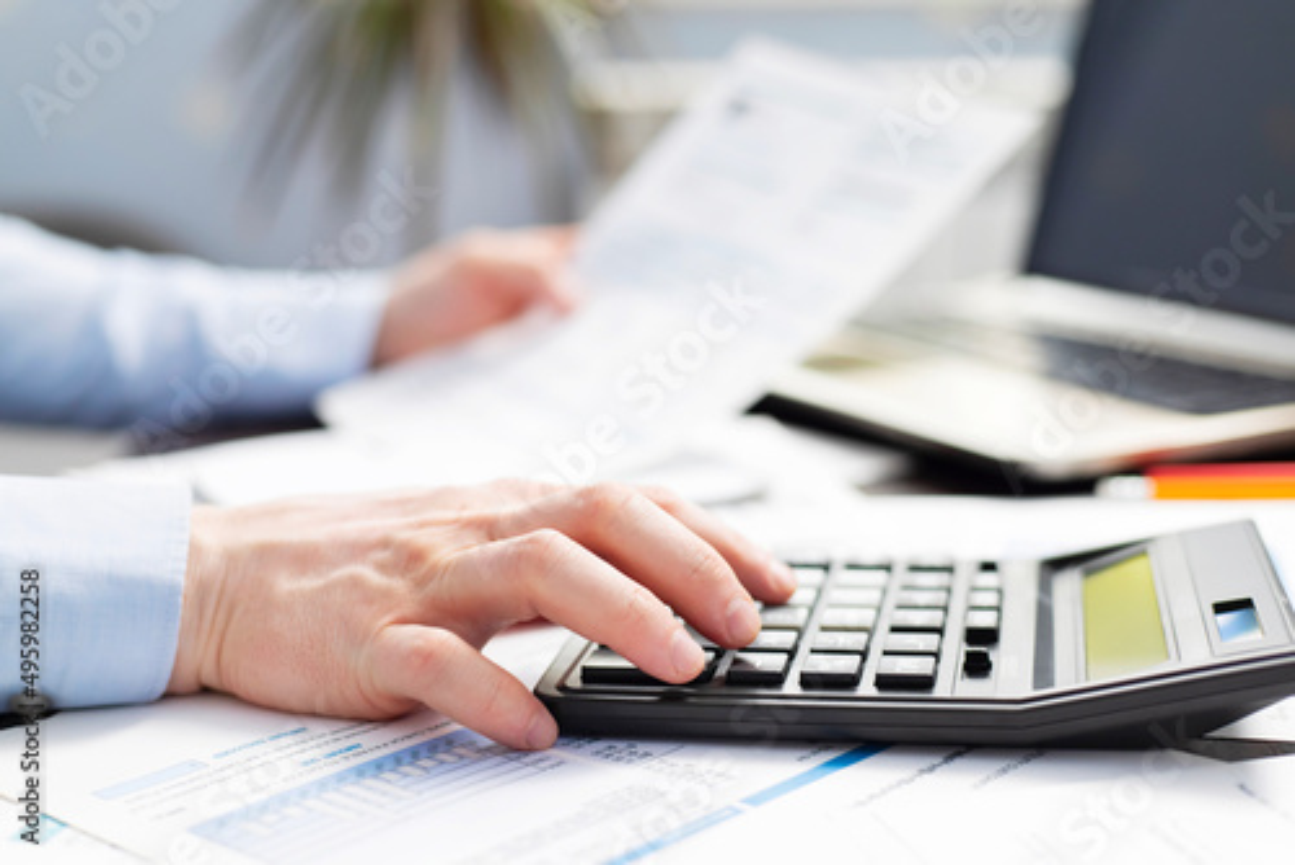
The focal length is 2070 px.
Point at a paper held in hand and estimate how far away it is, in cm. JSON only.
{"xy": [703, 270], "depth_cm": 79.8}
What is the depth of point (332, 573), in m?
0.531
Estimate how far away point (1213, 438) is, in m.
0.663
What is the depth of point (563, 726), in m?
0.490
